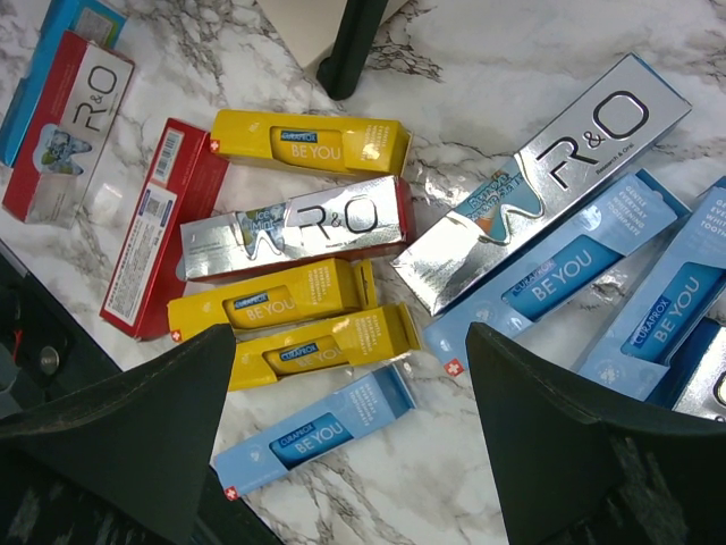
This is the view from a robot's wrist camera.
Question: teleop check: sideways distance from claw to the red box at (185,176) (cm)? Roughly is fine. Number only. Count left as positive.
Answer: +14

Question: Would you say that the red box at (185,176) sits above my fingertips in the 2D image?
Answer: yes

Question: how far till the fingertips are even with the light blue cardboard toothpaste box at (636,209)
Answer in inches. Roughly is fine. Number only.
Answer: 4

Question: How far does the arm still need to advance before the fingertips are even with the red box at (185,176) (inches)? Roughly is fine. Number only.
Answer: 9

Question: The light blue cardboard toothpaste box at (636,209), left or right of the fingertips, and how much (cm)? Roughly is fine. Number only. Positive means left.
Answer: -16

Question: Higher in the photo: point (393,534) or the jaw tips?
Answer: the jaw tips

